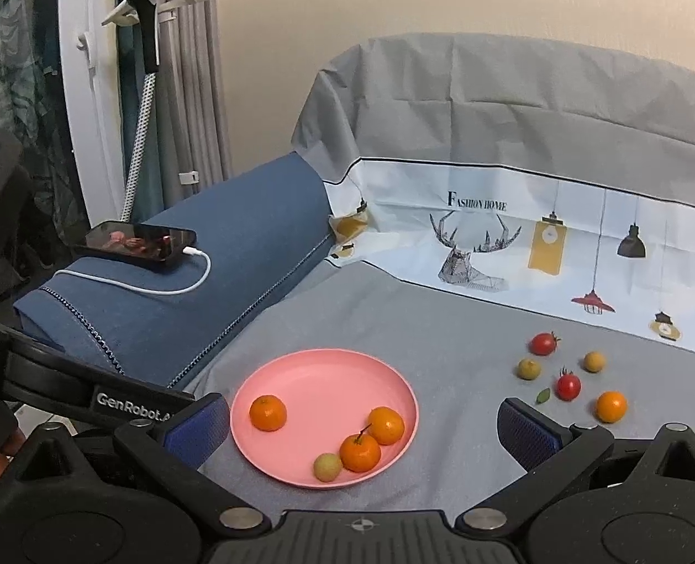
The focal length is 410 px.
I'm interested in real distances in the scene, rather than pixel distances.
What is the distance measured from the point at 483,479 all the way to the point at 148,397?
1.081ft

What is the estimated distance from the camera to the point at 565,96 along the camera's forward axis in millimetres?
632

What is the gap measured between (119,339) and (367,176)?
0.57 metres

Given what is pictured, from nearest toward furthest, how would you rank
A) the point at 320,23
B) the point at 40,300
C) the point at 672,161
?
the point at 40,300, the point at 672,161, the point at 320,23

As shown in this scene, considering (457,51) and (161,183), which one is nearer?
(457,51)

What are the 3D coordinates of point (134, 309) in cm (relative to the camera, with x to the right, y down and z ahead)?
(-22.4, 2.6, 39.4)

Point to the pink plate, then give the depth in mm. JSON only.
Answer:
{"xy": [312, 372], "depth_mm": 491}

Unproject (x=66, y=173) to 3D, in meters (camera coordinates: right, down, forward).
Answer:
(-1.371, -0.544, 1.629)

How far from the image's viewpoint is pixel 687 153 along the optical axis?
56.2 centimetres

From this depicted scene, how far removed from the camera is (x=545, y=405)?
0.44m

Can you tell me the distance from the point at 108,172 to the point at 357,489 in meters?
1.13

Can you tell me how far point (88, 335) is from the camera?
0.35 meters

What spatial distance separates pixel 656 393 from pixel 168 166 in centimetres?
108.7

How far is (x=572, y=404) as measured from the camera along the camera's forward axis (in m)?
0.43

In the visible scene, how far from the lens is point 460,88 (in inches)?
27.73

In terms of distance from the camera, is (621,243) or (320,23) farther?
(320,23)

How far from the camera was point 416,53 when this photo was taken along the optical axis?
72.5 cm

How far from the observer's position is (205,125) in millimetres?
1063
